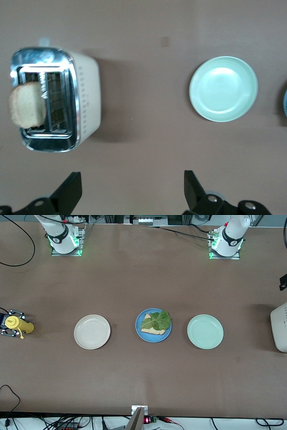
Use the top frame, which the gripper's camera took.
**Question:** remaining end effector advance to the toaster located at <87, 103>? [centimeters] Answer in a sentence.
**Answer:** Ignoring sideways offset, the toaster located at <87, 103> is ahead of the fingertips along the gripper's axis by 28.9 cm.

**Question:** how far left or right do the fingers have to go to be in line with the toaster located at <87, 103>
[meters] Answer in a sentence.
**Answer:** The lateral move that lines the hand up with the toaster located at <87, 103> is 0.138 m to the left.

